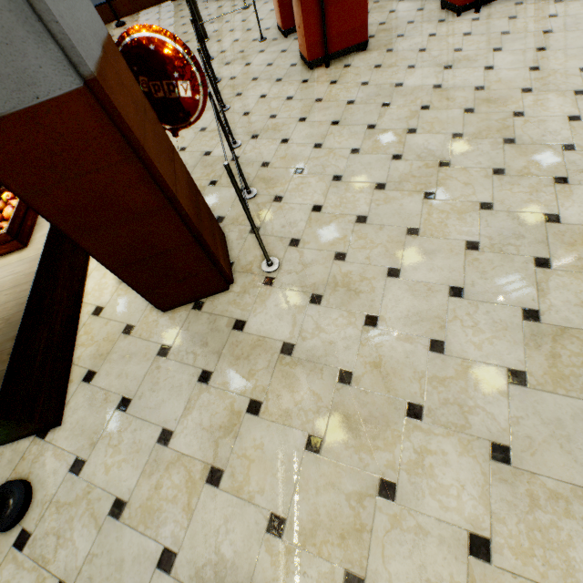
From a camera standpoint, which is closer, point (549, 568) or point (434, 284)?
point (549, 568)

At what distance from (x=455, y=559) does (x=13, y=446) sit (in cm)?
288

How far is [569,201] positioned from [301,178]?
87.8 inches

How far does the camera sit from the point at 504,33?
3713 mm

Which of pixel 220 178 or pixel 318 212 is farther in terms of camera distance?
pixel 220 178

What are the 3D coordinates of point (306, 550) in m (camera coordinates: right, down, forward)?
(0.08, 1.32, 1.49)

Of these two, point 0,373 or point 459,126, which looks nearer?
point 0,373

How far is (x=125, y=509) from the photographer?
5.75 ft

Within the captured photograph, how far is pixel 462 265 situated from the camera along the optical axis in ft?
7.03

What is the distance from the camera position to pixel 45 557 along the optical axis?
1.71m

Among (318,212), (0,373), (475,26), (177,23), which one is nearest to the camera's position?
(0,373)

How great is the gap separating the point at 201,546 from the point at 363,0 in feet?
18.9

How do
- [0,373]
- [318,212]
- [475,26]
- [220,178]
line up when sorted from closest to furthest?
1. [0,373]
2. [318,212]
3. [220,178]
4. [475,26]

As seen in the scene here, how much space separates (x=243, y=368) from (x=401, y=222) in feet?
5.71

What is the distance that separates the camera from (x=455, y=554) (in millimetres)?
1372

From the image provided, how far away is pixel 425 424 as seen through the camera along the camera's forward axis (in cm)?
167

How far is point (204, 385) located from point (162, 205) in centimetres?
123

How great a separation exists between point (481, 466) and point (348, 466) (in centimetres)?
68

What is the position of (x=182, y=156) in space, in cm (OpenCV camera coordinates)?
(-139, -173, 373)

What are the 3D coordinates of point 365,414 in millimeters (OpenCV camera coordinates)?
(447, 744, 1757)

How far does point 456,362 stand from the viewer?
181cm

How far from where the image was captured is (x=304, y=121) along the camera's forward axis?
3578 millimetres

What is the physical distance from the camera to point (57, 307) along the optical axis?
2473 mm
